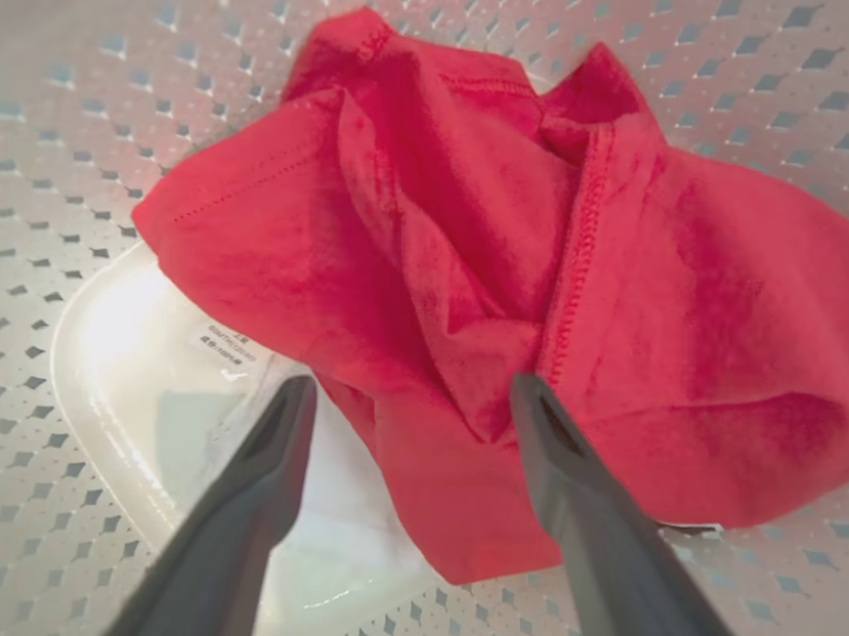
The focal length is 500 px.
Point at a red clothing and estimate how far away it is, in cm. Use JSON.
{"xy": [497, 257], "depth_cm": 12.9}
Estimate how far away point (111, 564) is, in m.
0.177
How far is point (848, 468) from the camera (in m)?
0.128
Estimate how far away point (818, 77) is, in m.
0.134
